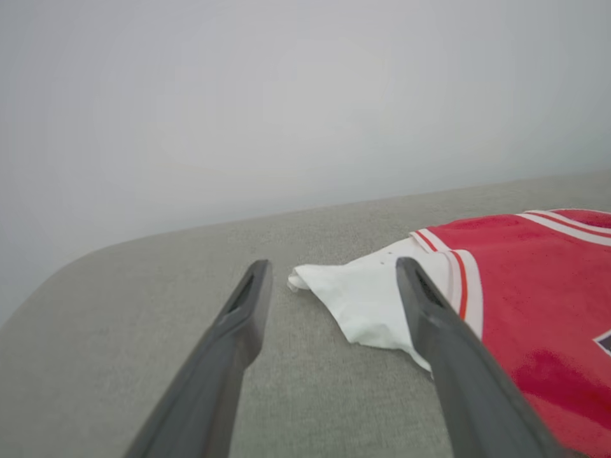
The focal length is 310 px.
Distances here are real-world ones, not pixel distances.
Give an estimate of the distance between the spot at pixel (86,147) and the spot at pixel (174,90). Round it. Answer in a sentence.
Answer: The spot at pixel (86,147) and the spot at pixel (174,90) are 6 inches apart.
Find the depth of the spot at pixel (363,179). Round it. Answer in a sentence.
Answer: Relative to the camera, the spot at pixel (363,179) sits at a depth of 19 inches.
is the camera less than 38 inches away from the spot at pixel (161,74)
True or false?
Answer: True.
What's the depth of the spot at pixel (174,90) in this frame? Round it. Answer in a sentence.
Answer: In this image, the depth of the spot at pixel (174,90) is roughly 16 inches.
